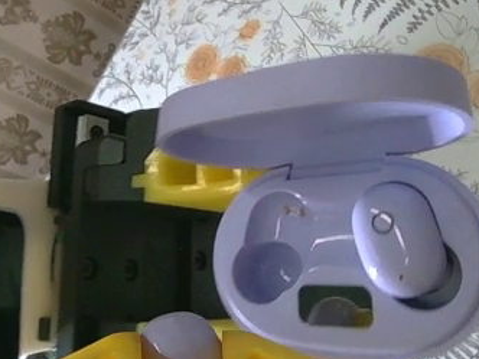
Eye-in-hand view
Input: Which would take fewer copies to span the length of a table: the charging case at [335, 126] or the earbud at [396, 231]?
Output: the charging case
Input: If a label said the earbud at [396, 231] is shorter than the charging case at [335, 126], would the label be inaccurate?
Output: no
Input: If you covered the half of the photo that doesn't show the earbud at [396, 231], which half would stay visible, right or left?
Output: right
